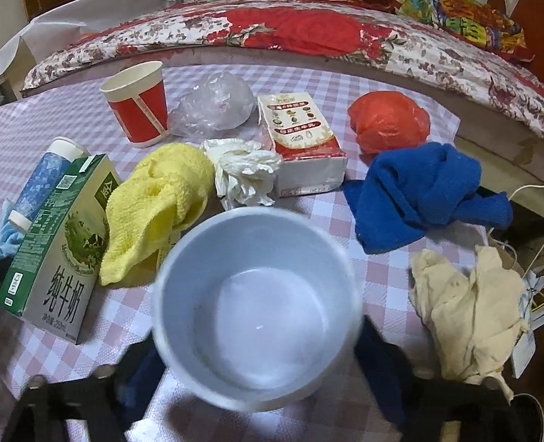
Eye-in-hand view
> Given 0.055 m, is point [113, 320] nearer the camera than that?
no
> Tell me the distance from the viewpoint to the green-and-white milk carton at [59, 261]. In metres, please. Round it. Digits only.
0.12
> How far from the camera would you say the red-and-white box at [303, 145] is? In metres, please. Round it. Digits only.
0.19
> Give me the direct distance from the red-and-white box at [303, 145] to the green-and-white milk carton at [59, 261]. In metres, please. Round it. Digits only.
0.18
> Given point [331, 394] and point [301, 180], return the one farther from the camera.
point [301, 180]
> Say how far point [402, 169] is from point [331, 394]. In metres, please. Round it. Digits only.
0.15
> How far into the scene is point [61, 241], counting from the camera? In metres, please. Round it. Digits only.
0.12
